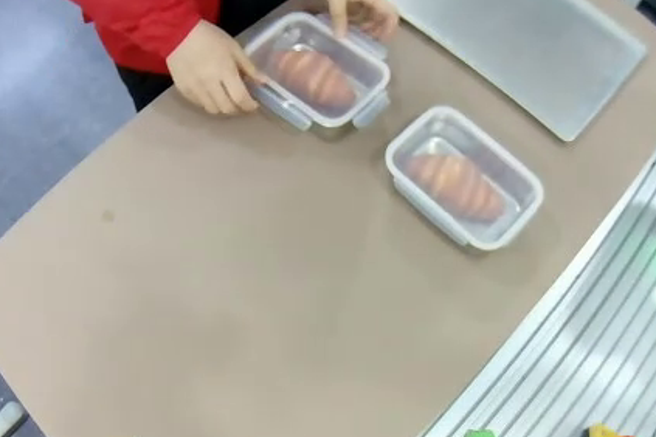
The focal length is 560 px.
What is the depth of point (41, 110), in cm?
183.7
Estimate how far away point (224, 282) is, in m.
0.71
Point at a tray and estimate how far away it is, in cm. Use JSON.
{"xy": [498, 11], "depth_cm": 82.3}
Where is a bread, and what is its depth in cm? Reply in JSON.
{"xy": [450, 178], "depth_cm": 71.0}
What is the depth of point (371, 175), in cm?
74.7
